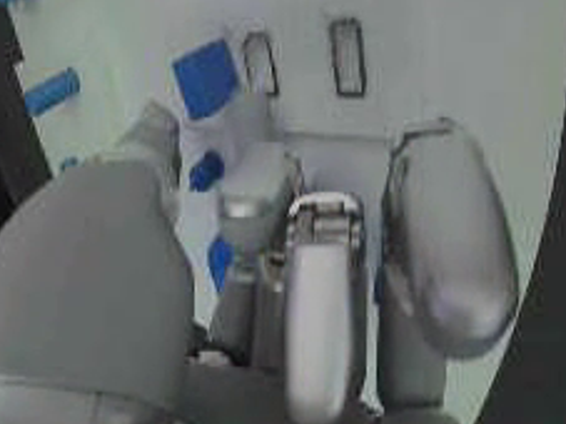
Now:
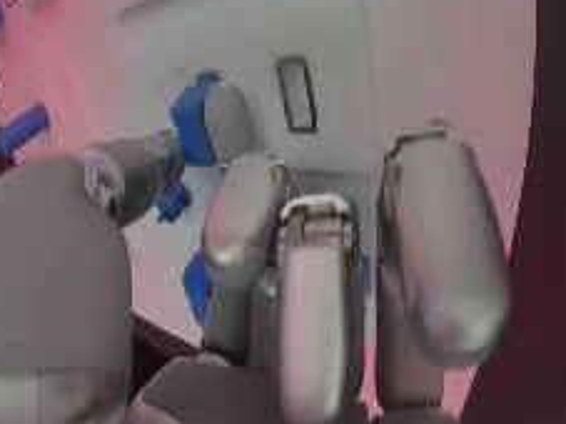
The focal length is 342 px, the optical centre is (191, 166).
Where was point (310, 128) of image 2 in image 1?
[358, 92]
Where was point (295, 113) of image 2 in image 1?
[344, 76]
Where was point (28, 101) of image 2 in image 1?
[56, 66]
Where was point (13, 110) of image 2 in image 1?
[39, 75]
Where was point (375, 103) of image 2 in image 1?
[422, 73]
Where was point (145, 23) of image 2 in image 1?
out of view
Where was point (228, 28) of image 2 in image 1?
out of view
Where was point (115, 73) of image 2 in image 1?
[155, 36]
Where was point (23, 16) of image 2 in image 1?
out of view
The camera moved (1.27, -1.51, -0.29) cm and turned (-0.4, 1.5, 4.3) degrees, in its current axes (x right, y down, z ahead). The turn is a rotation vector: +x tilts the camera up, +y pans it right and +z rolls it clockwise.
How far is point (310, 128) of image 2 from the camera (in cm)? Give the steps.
Match in image 1: (358, 92)
Lens distortion: too large to triangulate
Depth ≈ 11.9 cm
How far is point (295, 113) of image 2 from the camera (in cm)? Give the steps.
Match in image 1: (344, 76)
Lens distortion: too large to triangulate
Depth ≈ 12.0 cm
